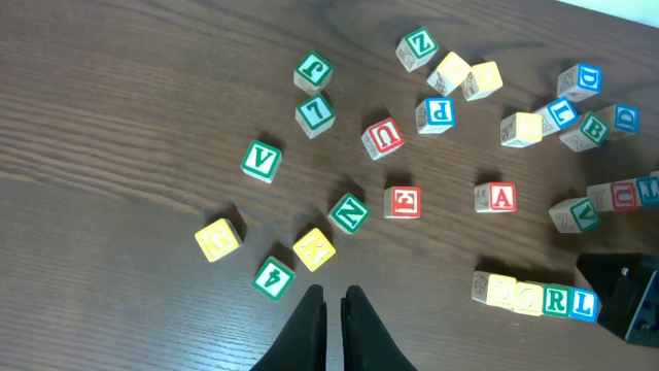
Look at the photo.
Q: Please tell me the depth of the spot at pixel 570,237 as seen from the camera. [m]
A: 0.382 m.
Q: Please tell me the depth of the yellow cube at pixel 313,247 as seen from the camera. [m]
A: 0.315 m.
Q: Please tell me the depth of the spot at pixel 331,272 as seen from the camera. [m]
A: 0.344 m.
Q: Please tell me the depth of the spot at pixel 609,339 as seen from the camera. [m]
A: 0.370 m.
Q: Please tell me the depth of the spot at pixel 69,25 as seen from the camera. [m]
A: 0.347 m.
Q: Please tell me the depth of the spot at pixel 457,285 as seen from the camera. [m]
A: 0.358 m.
